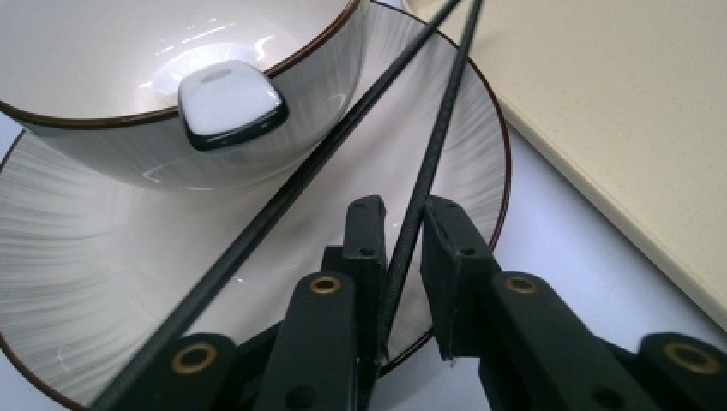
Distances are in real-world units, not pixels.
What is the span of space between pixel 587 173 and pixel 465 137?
0.052m

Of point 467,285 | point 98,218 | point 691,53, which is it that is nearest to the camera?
point 467,285

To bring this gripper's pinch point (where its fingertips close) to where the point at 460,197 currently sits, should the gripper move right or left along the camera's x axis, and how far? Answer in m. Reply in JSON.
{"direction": "right", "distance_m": 0.024}

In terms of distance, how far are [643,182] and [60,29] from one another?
21.8 cm

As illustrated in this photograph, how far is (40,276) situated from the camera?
0.125 m

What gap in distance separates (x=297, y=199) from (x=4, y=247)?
98 millimetres

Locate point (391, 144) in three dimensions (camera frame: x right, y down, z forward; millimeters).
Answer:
(12, -26, 158)

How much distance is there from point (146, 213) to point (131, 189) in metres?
0.015

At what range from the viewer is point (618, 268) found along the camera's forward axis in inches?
5.14

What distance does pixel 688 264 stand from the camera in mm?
127

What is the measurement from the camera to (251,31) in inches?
6.33

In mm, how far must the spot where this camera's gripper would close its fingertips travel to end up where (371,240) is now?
33

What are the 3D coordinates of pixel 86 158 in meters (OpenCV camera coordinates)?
(-0.072, -0.012, 0.096)

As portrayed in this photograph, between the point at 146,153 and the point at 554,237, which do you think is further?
the point at 554,237

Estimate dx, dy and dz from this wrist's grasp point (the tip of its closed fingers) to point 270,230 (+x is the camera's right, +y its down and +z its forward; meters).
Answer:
(-0.045, 0.002, 0.028)

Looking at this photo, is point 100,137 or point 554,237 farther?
point 554,237

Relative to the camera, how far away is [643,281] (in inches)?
5.03

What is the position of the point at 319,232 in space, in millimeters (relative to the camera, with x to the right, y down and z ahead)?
(-17, 10, 141)

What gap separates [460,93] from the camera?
0.147 m

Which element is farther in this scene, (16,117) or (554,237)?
(554,237)

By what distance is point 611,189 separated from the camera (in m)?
0.143

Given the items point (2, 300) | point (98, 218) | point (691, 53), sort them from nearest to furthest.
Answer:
point (2, 300)
point (98, 218)
point (691, 53)

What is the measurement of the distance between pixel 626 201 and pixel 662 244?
0.75 inches

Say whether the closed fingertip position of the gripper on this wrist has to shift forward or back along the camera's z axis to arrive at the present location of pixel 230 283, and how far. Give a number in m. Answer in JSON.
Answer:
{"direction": "forward", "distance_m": 0.021}

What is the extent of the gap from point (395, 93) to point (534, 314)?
0.421 ft

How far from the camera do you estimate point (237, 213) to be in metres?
0.148

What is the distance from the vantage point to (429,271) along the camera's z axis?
0.296 feet
